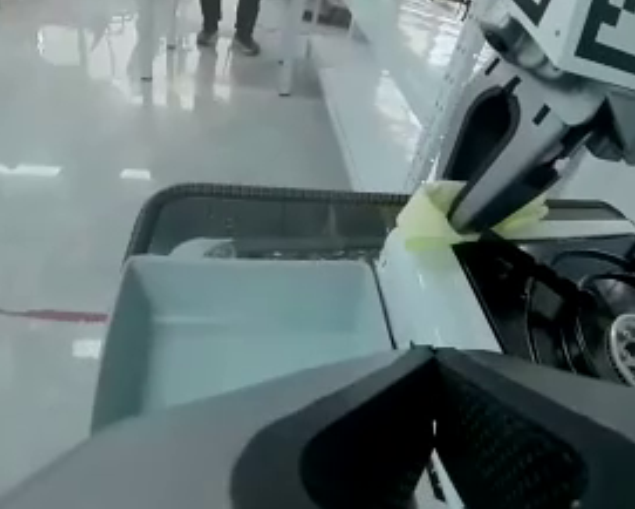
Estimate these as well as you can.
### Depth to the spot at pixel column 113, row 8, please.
around 236.0 centimeters

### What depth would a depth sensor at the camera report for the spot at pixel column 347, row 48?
around 209.4 centimeters

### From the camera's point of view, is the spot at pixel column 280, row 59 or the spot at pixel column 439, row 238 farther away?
the spot at pixel column 280, row 59

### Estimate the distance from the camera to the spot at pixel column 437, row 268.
around 20.2 centimeters

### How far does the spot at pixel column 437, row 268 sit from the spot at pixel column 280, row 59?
around 227.6 centimeters

